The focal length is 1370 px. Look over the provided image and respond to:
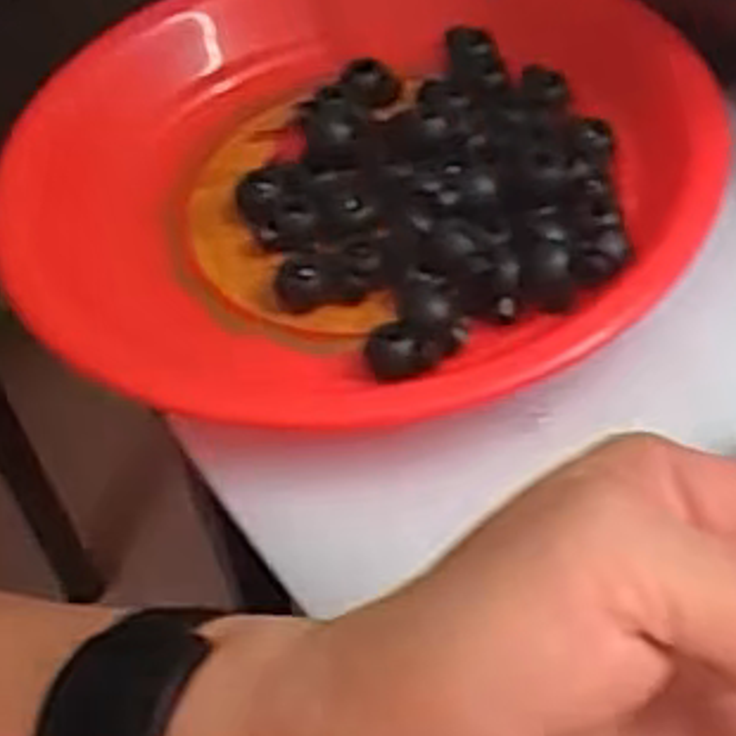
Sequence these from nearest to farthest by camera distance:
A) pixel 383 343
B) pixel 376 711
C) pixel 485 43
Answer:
pixel 376 711
pixel 383 343
pixel 485 43

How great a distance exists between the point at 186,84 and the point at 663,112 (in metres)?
0.167

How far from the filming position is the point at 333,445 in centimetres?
37.3

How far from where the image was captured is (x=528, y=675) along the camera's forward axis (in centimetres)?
23.8

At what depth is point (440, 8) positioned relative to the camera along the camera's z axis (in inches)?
19.85

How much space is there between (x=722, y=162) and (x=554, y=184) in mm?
60

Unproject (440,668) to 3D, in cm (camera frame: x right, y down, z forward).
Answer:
(1.3, 5.3, 24.3)

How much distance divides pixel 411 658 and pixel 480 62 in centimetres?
27.9

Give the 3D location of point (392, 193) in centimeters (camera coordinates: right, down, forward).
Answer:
(0.8, -5.5, 42.7)

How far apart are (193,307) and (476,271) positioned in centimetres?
9.0

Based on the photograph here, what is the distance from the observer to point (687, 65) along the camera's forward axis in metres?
0.447

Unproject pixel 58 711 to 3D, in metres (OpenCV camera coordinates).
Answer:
(-0.065, 0.072, 0.293)

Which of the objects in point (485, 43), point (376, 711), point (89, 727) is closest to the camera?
point (376, 711)

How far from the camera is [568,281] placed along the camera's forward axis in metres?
0.395

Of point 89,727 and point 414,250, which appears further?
point 414,250

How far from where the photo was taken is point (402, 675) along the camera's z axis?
0.246 metres

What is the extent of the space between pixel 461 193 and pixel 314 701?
0.665 feet

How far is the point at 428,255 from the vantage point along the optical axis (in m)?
0.411

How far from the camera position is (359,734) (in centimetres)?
24.7

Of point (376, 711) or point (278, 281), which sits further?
point (278, 281)

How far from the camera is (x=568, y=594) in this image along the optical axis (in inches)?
9.38

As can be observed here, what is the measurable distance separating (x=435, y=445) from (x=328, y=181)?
11.2 centimetres

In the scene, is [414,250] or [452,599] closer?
[452,599]
